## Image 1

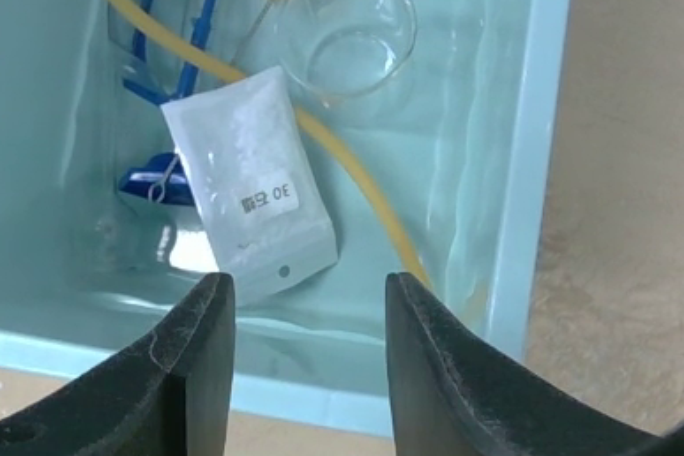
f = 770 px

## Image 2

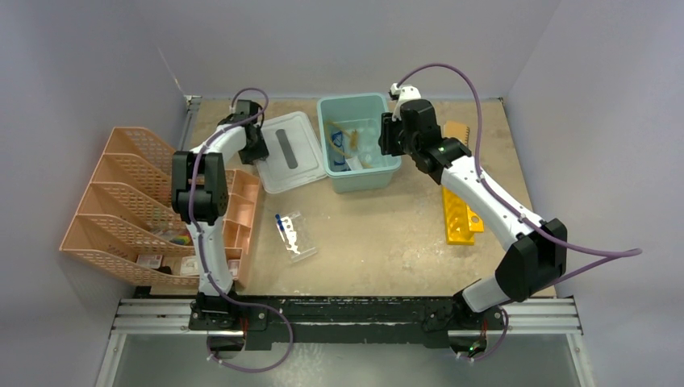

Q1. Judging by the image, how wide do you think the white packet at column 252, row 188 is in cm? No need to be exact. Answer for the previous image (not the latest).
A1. Approx. 5 centimeters

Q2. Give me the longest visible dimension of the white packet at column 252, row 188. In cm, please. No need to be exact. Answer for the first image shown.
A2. Approx. 10 centimeters

